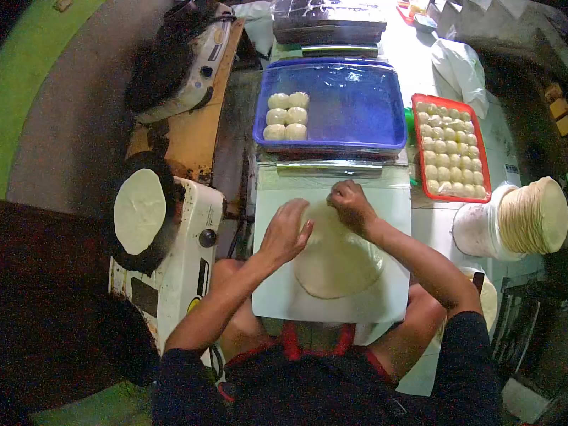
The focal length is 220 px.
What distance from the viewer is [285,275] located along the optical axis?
1.709 ft

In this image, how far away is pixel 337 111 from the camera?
1.549 feet

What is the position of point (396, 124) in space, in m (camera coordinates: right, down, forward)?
(0.261, -0.209, 0.431)

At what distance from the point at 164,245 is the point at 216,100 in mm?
500

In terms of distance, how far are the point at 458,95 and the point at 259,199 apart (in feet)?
4.321

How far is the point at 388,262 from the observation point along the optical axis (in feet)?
1.561

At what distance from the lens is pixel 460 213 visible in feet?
2.577

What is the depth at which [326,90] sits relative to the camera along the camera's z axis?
0.478 m

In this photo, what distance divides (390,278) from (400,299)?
62 millimetres

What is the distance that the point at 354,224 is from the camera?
17.29 inches

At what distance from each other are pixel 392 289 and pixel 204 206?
51.2 centimetres

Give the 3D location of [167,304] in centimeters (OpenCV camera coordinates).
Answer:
(-31.0, 24.0, 48.2)

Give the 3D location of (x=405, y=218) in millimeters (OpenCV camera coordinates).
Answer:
(297, 14, 478)

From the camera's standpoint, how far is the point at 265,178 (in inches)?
21.74

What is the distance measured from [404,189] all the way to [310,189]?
239 mm

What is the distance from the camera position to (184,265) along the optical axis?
505mm

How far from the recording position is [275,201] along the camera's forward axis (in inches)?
21.34

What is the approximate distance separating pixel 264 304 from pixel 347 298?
20.1cm
